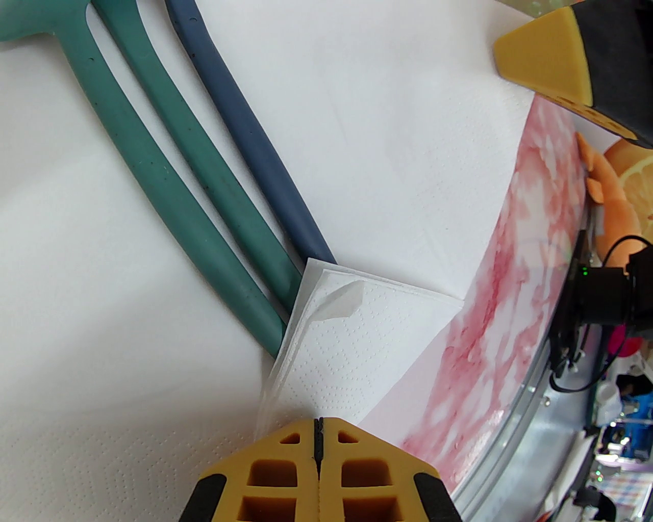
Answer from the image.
true distance the utensils at (168,183) to point (252,134) ... 2.5 cm
point (235,379)–point (514,350) distance ... 18.2 cm
distance from camera to point (243,216) ... 7.9 cm
measured depth of the utensils at (168,183) ... 6.7 cm
depth at point (193,475) ... 7.2 cm
point (238,233) distance from viewpoint ... 8.0 cm
